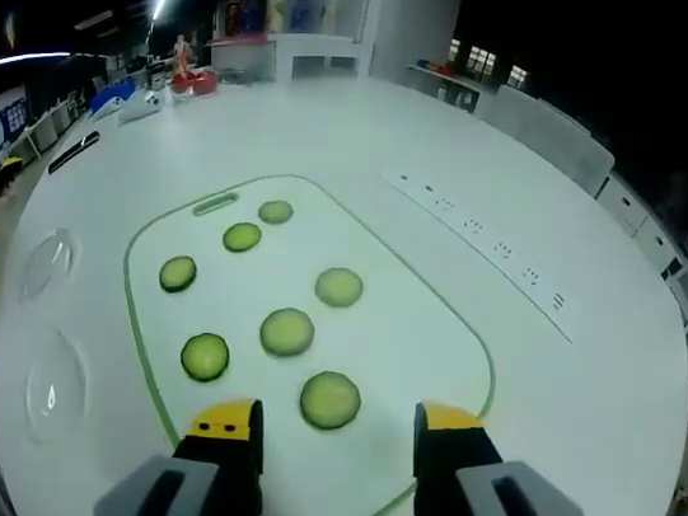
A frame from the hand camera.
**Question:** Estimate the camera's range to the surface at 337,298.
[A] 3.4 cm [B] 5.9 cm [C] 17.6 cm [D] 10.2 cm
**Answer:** [C]

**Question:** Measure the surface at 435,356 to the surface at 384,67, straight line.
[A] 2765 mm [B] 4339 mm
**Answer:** [A]

